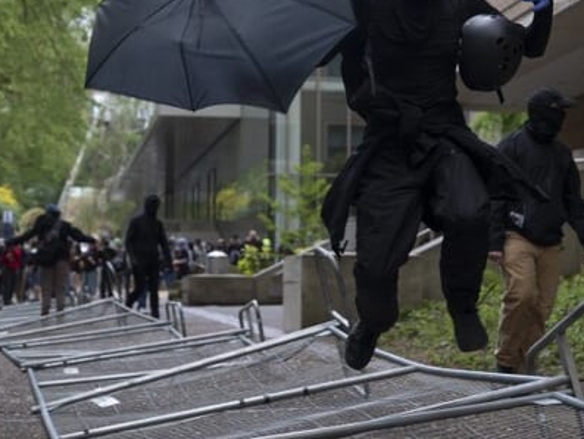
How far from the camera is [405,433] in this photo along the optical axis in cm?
646

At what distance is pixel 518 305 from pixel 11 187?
161 feet

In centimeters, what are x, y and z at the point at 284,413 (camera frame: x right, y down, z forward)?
(-4, 111, 723)

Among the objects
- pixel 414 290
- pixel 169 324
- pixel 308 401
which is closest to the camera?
pixel 308 401

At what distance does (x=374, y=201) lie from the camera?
18.0 ft

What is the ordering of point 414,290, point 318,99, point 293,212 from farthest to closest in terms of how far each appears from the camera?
point 318,99
point 293,212
point 414,290

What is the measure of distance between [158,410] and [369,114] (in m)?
3.35

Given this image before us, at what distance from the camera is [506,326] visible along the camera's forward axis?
7.91 m

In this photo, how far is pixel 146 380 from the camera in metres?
7.48

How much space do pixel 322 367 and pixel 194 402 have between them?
140 cm

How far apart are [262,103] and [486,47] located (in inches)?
43.2

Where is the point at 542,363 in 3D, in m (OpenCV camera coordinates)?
(1.94, 1.11, 9.67)

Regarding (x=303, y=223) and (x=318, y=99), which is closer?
(x=303, y=223)

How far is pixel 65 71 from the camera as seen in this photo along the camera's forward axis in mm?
23675

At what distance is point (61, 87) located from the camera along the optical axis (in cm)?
2877

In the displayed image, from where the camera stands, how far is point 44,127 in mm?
33962

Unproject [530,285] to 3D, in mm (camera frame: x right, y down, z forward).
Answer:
(1499, 413, 7849)

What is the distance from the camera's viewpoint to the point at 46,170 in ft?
137

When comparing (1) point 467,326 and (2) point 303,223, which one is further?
(2) point 303,223

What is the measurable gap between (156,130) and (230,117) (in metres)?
9.81

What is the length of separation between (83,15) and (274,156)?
1188 centimetres

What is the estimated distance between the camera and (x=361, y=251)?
5507 mm

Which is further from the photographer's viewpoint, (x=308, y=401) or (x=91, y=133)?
(x=91, y=133)
